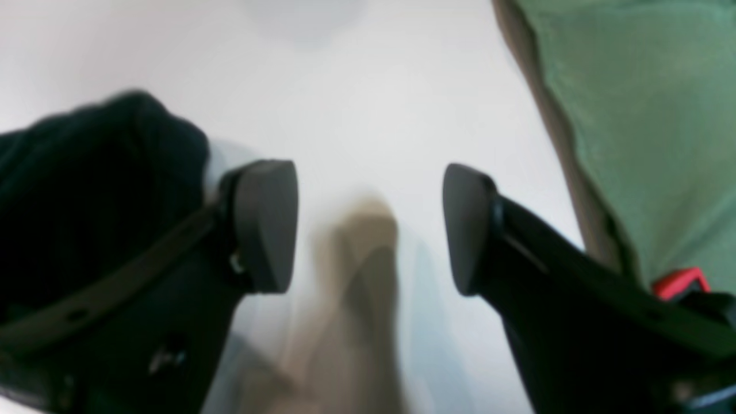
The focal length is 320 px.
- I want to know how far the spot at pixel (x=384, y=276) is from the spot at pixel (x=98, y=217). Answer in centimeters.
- 10.9 centimetres
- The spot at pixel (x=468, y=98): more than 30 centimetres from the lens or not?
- no
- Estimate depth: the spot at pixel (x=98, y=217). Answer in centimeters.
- 11.4 centimetres
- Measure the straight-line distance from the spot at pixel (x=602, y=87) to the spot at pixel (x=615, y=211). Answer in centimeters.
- 6.4 centimetres
